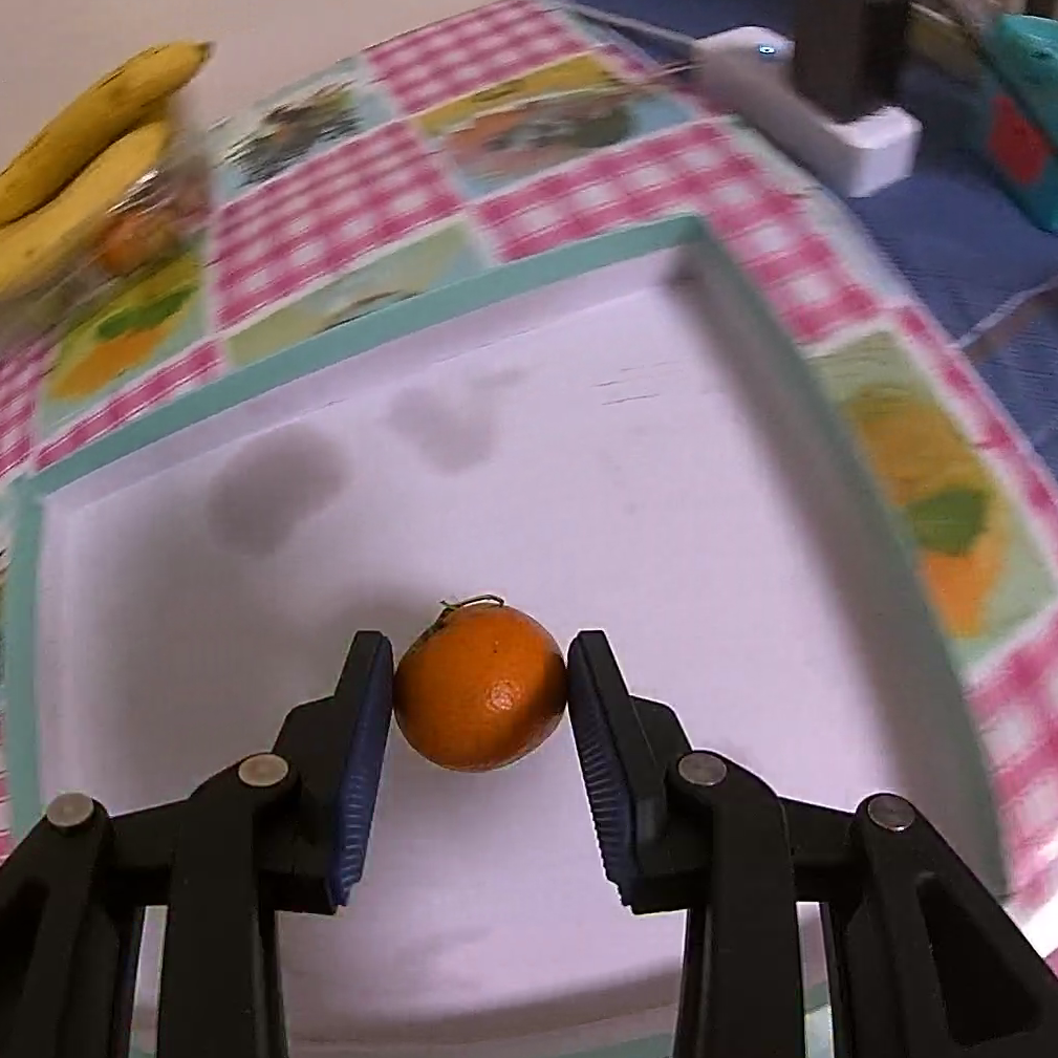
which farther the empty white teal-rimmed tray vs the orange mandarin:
empty white teal-rimmed tray
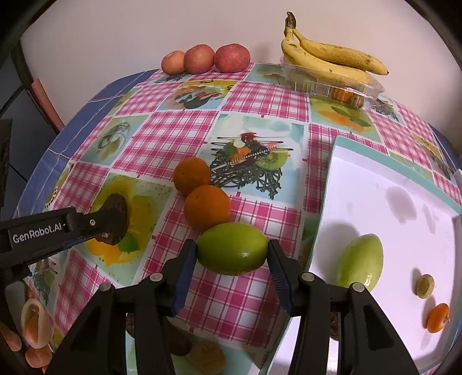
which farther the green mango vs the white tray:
white tray
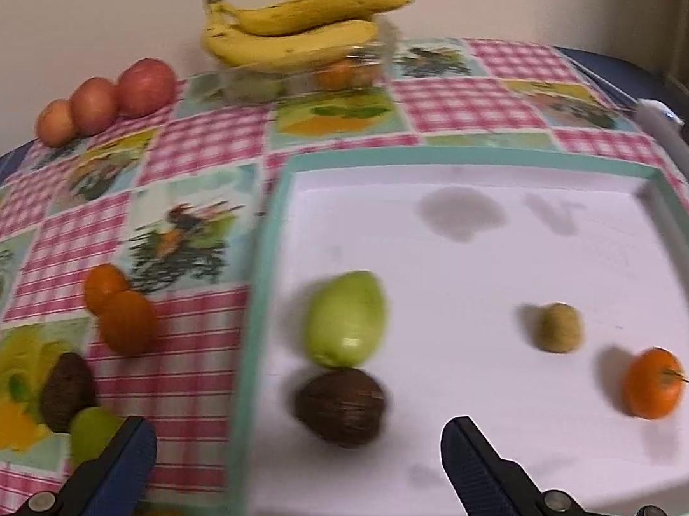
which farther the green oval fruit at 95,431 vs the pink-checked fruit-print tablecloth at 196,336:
pink-checked fruit-print tablecloth
